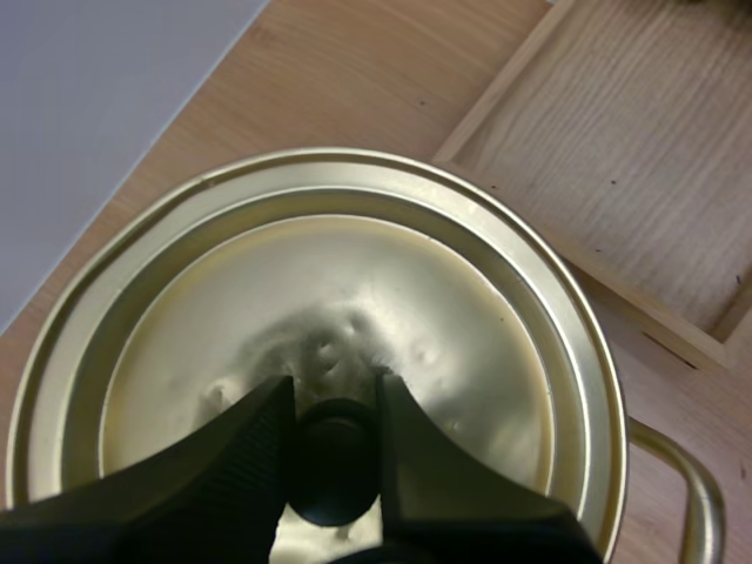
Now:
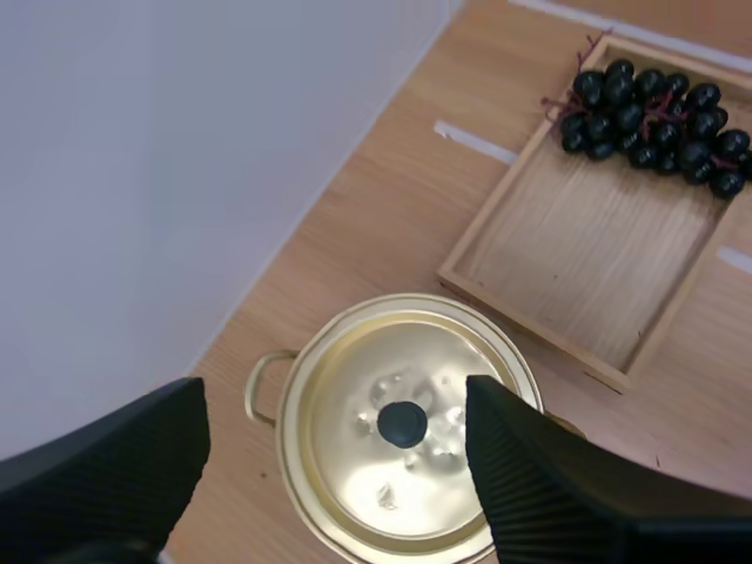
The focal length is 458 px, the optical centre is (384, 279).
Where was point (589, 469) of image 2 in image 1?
on the gripper
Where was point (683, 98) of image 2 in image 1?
out of view
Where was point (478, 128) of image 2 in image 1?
out of view
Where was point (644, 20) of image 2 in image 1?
out of view
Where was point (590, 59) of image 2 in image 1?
out of view
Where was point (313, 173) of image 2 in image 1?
out of view
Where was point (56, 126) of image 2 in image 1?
out of view
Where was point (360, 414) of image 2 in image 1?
hidden
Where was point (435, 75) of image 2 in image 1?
out of view
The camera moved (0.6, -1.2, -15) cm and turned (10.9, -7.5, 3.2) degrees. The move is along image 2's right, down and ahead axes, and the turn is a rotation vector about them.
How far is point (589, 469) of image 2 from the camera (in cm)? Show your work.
Match in image 1: it moves with the camera, so can't triangulate
Depth by eye ≈ 6.5 cm
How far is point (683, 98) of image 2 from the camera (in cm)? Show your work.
Match in image 1: out of view, so can't triangulate
Depth by eye ≈ 36.3 cm
